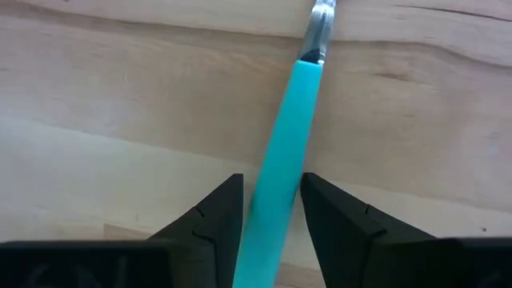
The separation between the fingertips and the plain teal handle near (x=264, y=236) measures 0.9 inches.
